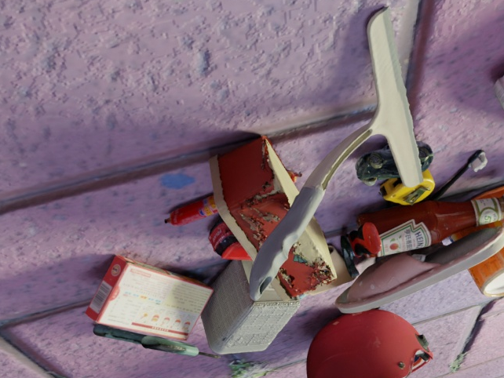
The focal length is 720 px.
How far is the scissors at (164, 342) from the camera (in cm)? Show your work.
Edges: (93, 330), (219, 356)
Actual span across the view ≈ 16.5 cm
Span in pixels = √((219 − 93)² + (356 − 330)²) = 129 px
Distance = focal length × actual span / span in pixels = 720 × 16.5 / 129 = 92.1 cm
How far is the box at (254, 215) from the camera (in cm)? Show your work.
Edges: (231, 149), (313, 291)
Actual span across the view ≈ 16.8 cm
Span in pixels = √((313 − 231)² + (291 − 149)²) = 164 px
Distance = focal length × actual span / span in pixels = 720 × 16.8 / 164 = 73.8 cm
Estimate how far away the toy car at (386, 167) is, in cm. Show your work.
Edges: (356, 172), (432, 151)
Actual span across the view ≈ 8.8 cm
Span in pixels = √((432 − 356)² + (172 − 151)²) = 79 px
Distance = focal length × actual span / span in pixels = 720 × 8.8 / 79 = 80.2 cm
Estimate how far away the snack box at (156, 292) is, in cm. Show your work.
Edges: (99, 286), (198, 318)
Actual span across the view ≈ 12.6 cm
Span in pixels = √((198 − 99)² + (318 − 286)²) = 104 px
Distance = focal length × actual span / span in pixels = 720 × 12.6 / 104 = 87.2 cm
